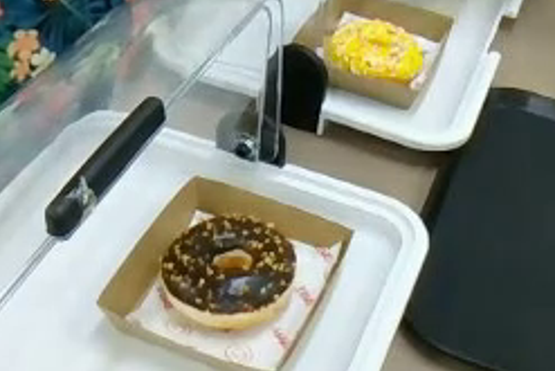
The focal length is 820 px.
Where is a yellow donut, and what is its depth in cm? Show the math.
Position in the image: (365, 48)
Edge pixels: (326, 41), (420, 55)
Size in pixels = √((420 - 326)² + (55 - 41)²) = 95 px
True size ≈ 8.9 cm
Depth = focal length × true size / size in pixels = 820 × 8.9 / 95 = 76.8 cm
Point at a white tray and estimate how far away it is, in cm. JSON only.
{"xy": [50, 342], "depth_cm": 53.0}
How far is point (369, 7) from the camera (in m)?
0.834
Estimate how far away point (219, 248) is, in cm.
56.8
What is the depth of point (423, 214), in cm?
64.2
